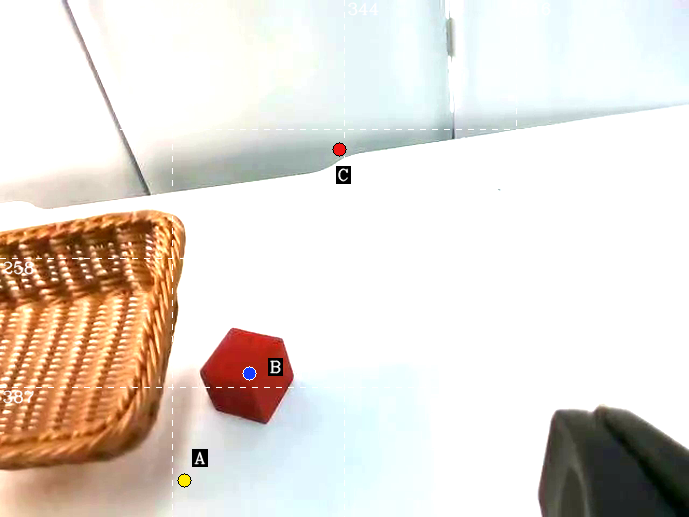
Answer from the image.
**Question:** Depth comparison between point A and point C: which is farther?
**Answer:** point C

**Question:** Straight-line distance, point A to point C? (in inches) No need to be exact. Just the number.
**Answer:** 19

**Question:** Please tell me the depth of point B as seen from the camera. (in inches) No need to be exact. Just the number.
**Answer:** 19

